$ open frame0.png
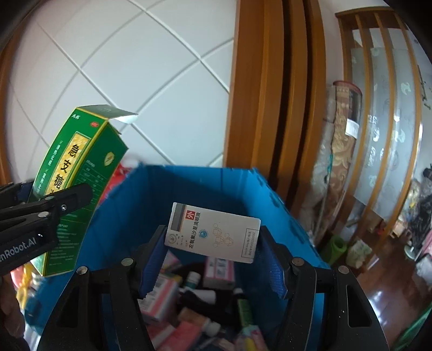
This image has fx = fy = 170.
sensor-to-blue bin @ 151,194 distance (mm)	562
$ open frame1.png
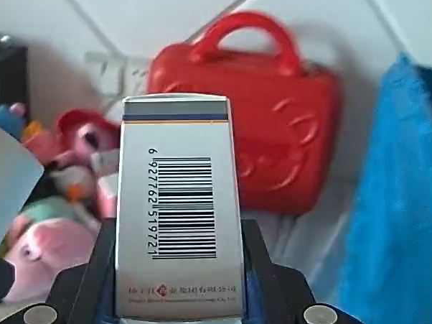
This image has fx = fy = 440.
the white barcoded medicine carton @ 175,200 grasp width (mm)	32
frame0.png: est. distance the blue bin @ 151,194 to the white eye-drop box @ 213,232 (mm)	510
